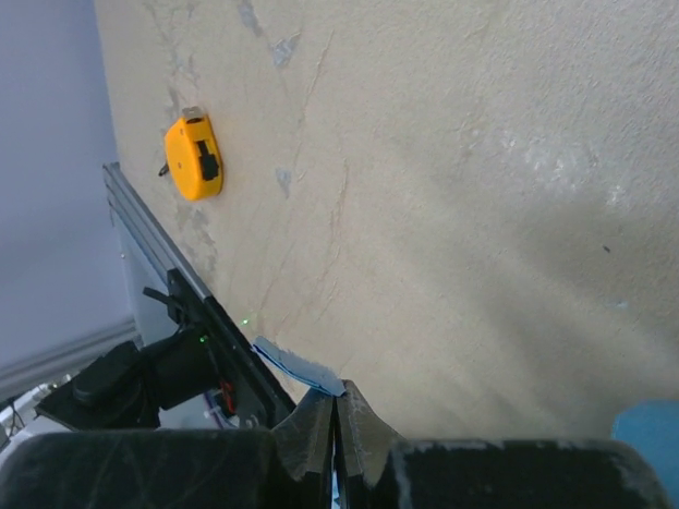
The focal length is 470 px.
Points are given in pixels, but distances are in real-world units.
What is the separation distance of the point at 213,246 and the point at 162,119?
118 mm

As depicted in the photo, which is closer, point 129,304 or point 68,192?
point 68,192

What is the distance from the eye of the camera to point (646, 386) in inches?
5.72

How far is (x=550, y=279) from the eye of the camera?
6.34 inches

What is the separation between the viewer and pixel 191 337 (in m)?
0.447

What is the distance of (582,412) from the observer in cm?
16.7

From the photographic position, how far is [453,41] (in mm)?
163

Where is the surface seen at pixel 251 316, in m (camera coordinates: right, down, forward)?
(-0.073, 0.052, 0.391)

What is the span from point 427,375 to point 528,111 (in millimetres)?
133

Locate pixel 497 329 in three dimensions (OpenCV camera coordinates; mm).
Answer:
(63, 30, 187)

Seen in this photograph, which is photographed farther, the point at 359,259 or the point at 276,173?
the point at 276,173

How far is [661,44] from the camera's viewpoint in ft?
0.384

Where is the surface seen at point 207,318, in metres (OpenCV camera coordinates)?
(-0.128, 0.062, 0.457)

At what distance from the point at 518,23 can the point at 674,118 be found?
2.09 inches

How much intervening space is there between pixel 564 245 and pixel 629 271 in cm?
2.1

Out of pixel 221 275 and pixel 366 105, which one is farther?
pixel 221 275

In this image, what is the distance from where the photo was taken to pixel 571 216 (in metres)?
0.148

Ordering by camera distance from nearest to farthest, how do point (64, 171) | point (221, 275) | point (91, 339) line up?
point (221, 275) → point (64, 171) → point (91, 339)

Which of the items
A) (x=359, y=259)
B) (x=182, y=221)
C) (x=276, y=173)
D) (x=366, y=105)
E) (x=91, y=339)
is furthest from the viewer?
(x=91, y=339)

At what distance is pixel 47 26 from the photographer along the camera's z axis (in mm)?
468

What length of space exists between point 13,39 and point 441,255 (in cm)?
48.9

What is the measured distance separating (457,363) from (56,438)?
187 millimetres

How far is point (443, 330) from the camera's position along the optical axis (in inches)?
8.34
